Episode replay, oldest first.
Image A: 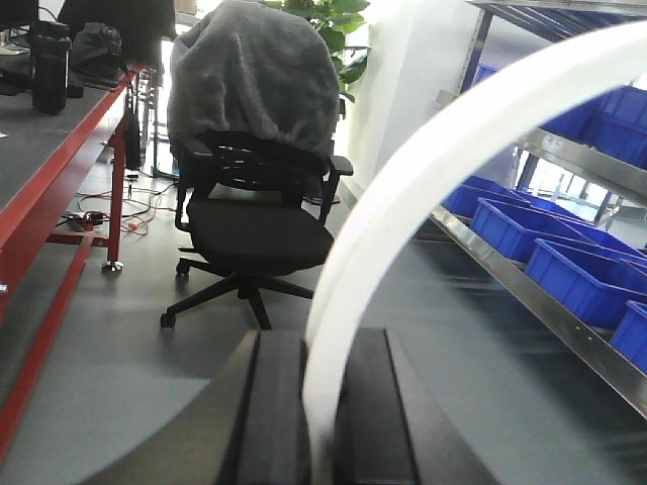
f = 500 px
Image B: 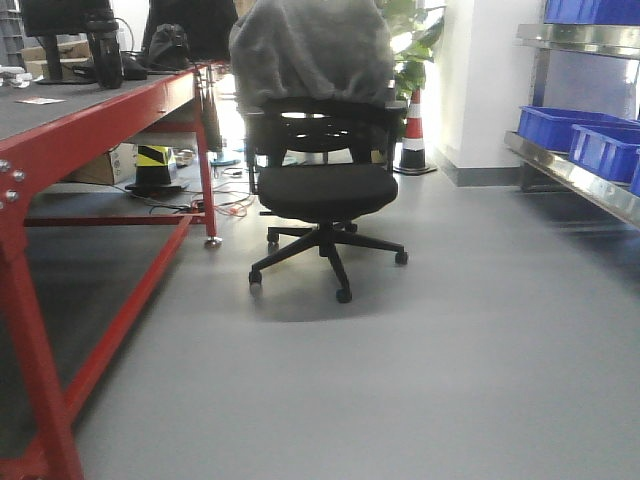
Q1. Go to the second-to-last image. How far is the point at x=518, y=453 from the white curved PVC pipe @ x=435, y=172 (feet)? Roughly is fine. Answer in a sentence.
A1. The straight-line distance between the point at x=518, y=453 and the white curved PVC pipe @ x=435, y=172 is 6 feet.

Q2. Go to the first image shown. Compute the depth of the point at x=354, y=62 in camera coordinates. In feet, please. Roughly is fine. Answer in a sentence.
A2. The point at x=354, y=62 has a depth from the camera of 10 feet.

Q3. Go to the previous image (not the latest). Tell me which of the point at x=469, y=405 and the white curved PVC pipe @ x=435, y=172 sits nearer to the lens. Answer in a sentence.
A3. Between the point at x=469, y=405 and the white curved PVC pipe @ x=435, y=172, the one closer to the camera is the white curved PVC pipe @ x=435, y=172.

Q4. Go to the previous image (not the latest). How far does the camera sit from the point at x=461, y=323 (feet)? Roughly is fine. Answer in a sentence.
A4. The z-distance from the camera to the point at x=461, y=323 is 7 feet.

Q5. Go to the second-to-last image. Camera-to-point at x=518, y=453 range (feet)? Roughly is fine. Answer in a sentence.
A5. From the lens, the point at x=518, y=453 is about 5 feet away.

